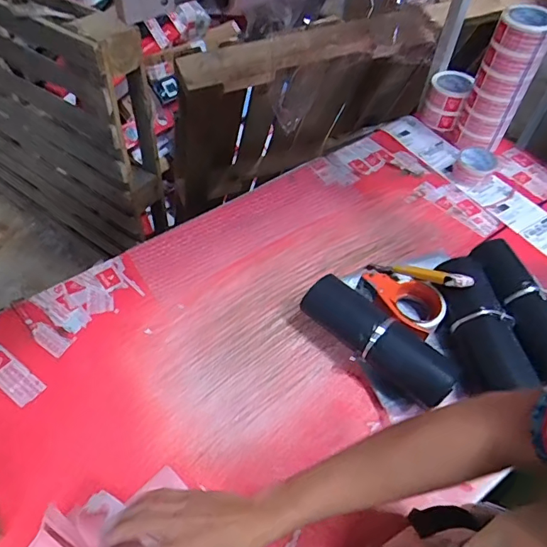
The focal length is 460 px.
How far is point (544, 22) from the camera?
3.097ft

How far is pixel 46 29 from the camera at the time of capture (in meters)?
1.123

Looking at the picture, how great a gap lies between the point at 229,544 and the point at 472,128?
1042 mm

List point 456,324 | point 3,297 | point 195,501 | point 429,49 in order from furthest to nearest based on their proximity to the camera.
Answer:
point 3,297, point 429,49, point 456,324, point 195,501

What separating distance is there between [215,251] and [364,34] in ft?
2.104

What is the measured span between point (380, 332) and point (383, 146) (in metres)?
0.580

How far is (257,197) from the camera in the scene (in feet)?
3.342

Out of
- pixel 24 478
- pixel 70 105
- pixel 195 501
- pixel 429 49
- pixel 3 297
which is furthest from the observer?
pixel 3 297

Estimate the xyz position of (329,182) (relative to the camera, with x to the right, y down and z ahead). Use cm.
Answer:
(12.7, -20.5, 106.9)

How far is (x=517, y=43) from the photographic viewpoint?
962mm

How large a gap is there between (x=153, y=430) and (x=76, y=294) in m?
0.309

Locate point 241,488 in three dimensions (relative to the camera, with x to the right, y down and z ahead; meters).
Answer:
(-0.047, 0.306, 0.646)

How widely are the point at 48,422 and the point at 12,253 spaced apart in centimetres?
151.0

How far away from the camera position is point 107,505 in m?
0.578

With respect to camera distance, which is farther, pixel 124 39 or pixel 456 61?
pixel 456 61

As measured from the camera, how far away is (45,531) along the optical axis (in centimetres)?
53.6

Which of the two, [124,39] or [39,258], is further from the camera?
[39,258]

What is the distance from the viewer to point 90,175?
152.6 cm

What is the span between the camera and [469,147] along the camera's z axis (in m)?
1.140

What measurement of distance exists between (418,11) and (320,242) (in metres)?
0.604

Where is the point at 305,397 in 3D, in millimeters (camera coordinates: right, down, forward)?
(51, 200, 740)

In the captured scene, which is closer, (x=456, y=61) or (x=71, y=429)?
(x=71, y=429)

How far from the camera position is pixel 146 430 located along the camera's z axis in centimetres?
68.3
